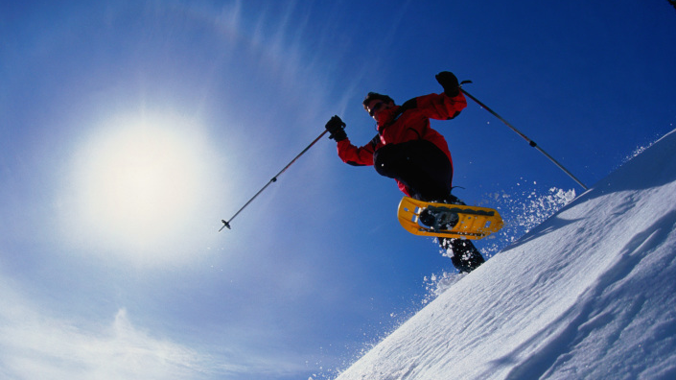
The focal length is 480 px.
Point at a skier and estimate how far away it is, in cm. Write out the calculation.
Location: (414, 153)
Endpoints: (373, 91), (473, 268)
Apparent size = √((473 − 373)² + (268 − 91)²) = 203 px
True size ≈ 114.3 cm
Distance from the camera = focal length × true size ÷ apparent size = 480 × 114.3 ÷ 203 = 270.3 cm
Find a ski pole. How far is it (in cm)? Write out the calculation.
Location: (524, 136)
Endpoints: (460, 83), (588, 188)
Apparent size = √((588 − 460)² + (188 − 83)²) = 166 px
True size ≈ 107.1 cm
Distance from the camera = focal length × true size ÷ apparent size = 480 × 107.1 ÷ 166 = 309.7 cm
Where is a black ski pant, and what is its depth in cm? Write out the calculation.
Location: (428, 187)
Endpoints: (401, 143), (476, 267)
Apparent size = √((476 − 401)² + (267 − 143)²) = 145 px
True size ≈ 79.8 cm
Distance from the camera = focal length × true size ÷ apparent size = 480 × 79.8 ÷ 145 = 264.2 cm
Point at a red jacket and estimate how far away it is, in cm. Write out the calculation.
Location: (407, 128)
Endpoints: (341, 159), (466, 99)
Apparent size = √((466 − 341)² + (159 − 99)²) = 139 px
True size ≈ 78.6 cm
Distance from the camera = focal length × true size ÷ apparent size = 480 × 78.6 ÷ 139 = 271.4 cm
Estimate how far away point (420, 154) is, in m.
2.623
